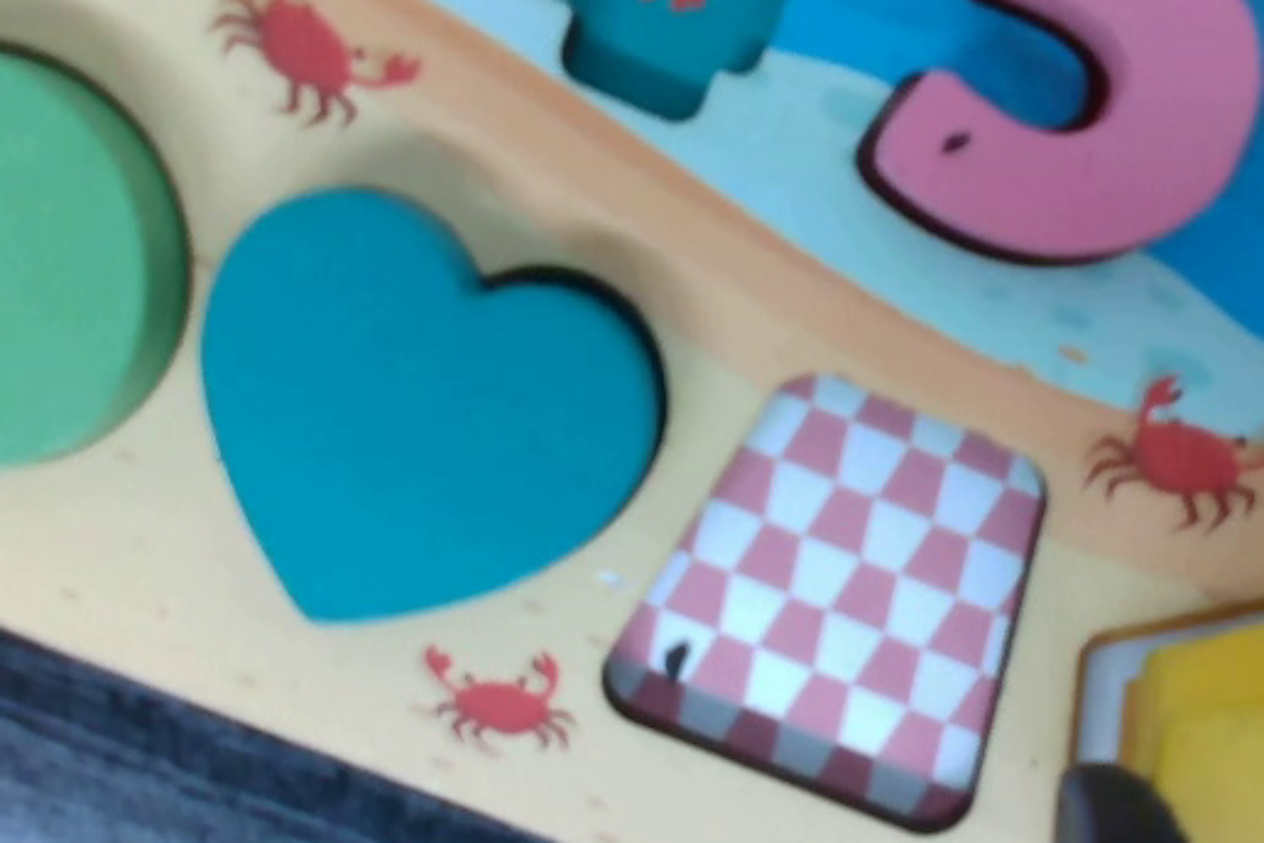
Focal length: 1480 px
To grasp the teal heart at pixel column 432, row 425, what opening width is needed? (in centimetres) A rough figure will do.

I'd put it at 3 centimetres.

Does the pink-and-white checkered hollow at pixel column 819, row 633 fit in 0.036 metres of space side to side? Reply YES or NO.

YES

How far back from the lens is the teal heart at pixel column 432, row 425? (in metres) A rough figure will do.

About 0.09 metres.

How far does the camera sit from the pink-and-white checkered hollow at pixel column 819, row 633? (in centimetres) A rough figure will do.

10 centimetres from the camera.

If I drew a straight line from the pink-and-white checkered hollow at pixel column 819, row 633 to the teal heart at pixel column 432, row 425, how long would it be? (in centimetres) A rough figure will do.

They're about 3 centimetres apart.

